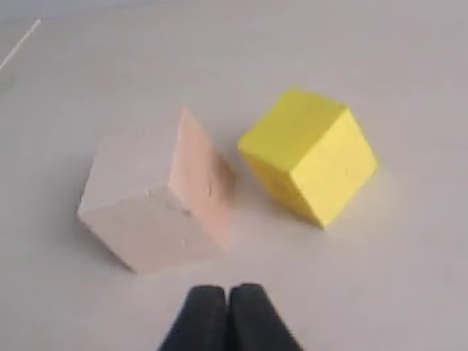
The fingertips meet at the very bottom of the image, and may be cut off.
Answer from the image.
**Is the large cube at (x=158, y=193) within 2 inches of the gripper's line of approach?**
No

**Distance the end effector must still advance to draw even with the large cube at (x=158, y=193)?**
30 centimeters

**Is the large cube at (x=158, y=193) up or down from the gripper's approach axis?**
Down

